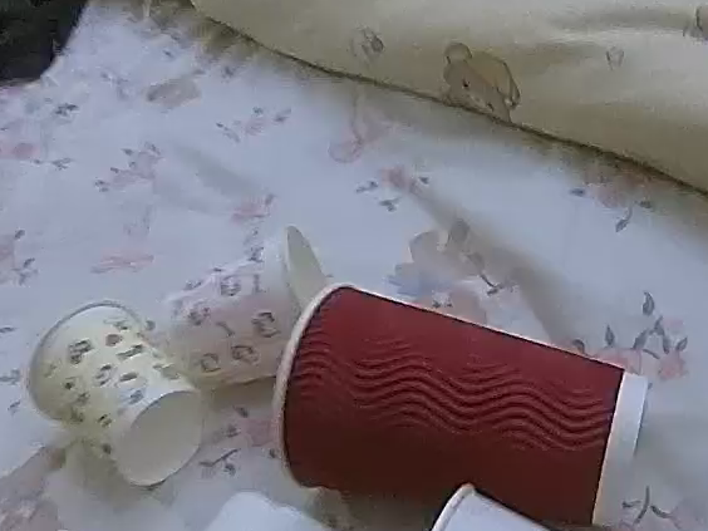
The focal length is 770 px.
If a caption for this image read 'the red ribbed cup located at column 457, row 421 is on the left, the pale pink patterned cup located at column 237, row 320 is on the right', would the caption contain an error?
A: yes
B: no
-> A
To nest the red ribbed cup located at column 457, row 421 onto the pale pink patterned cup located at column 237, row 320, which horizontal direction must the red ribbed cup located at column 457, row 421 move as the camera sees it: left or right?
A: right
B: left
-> B
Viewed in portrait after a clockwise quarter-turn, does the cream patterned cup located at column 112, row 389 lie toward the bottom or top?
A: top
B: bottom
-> A
